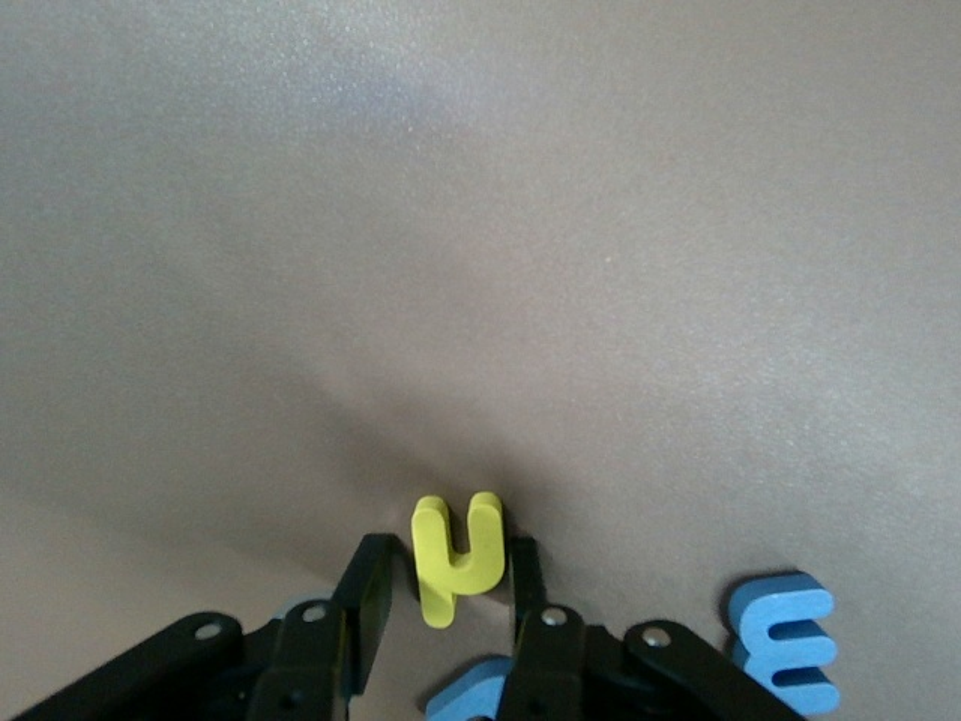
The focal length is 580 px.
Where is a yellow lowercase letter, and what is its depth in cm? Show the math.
Pixel: (455, 559)
Edge pixels: (415, 564), (504, 556)
Size in pixels = √((504 − 415)² + (564 − 556)²) = 89 px
Physical size ≈ 2.3 cm
Distance = focal length × physical size ÷ size in pixels = 580 × 2.3 ÷ 89 = 15.0 cm
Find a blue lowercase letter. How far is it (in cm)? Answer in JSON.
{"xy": [781, 643], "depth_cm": 14.9}
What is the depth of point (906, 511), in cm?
14.9
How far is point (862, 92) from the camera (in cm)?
13.2
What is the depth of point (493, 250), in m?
0.141
